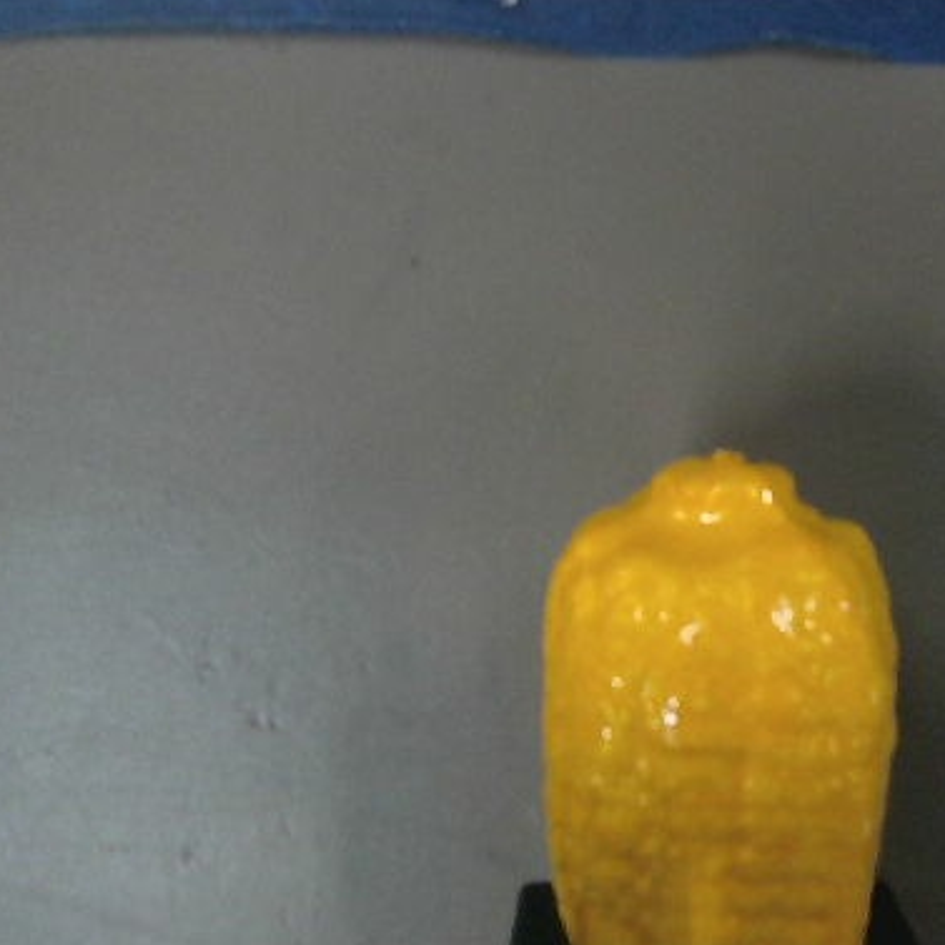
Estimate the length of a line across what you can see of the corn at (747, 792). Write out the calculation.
True size ≈ 4.0 cm
Edges: (547, 792), (888, 792)
Size in pixels = 888 - 547 = 341 px
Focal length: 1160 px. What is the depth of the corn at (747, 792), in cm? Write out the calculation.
Distance = focal length * true size / size in pixels = 1160 * 4.0 / 341 = 13.6 cm
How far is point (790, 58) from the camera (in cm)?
15.9
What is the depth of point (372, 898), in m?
0.183
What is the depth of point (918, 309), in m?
0.164
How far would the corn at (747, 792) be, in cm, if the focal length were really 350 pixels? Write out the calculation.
Distance = focal length * true size / size in pixels = 350 * 4.0 / 341 = 4.1 cm
